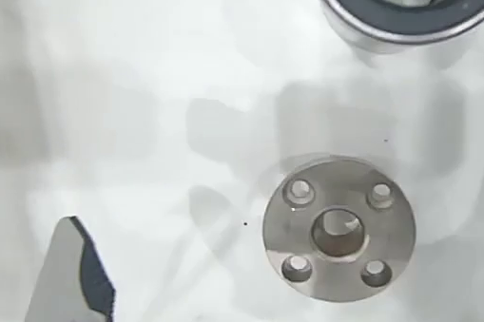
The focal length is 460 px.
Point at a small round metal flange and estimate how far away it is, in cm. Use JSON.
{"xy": [341, 240], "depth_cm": 18.1}
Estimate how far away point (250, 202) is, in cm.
19.0
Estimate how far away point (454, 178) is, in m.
0.18
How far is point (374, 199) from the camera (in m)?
0.17
